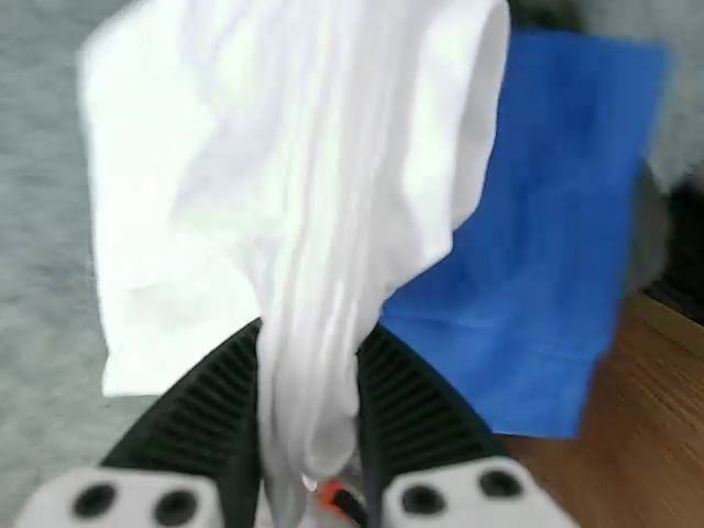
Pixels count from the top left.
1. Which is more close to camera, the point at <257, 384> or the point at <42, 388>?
the point at <257, 384>
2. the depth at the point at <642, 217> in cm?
approx. 19.5cm
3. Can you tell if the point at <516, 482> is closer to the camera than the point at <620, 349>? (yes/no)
yes
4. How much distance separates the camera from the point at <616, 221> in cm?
approx. 18.4cm
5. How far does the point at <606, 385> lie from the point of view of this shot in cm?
approx. 34.7cm
